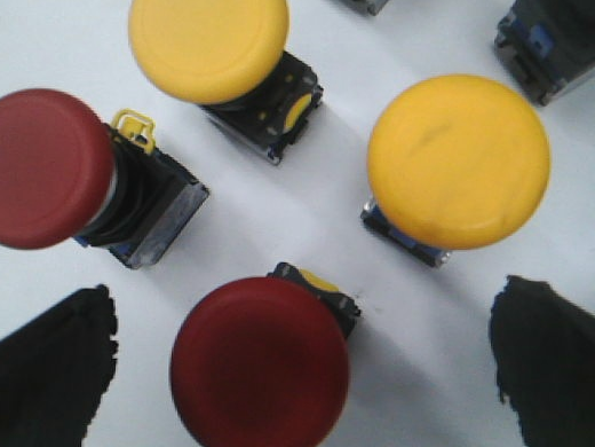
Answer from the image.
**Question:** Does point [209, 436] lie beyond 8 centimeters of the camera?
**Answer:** Yes.

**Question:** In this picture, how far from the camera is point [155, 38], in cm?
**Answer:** Approx. 12.8 centimeters.

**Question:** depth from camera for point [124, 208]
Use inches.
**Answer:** Approx. 6.1 inches.

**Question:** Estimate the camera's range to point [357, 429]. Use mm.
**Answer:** Approx. 187 millimeters.

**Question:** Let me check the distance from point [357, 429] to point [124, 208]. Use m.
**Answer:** Approx. 0.103 meters.

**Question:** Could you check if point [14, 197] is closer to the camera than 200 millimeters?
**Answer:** Yes.

